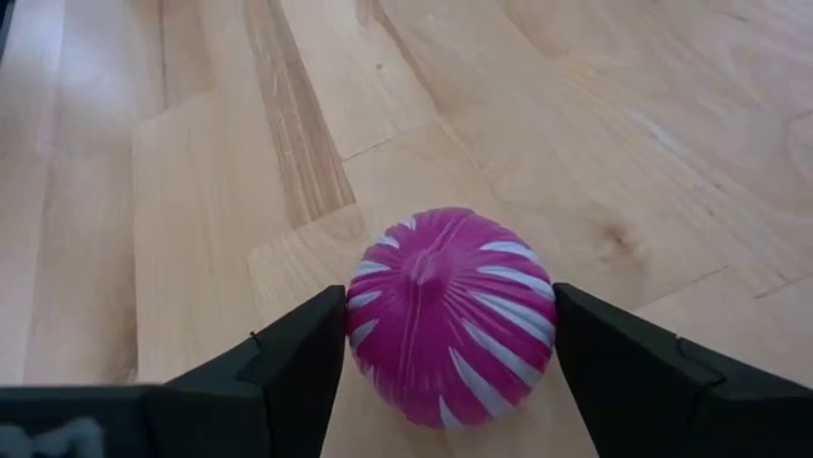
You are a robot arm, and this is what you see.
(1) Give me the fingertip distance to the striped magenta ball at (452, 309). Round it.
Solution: about 2 cm
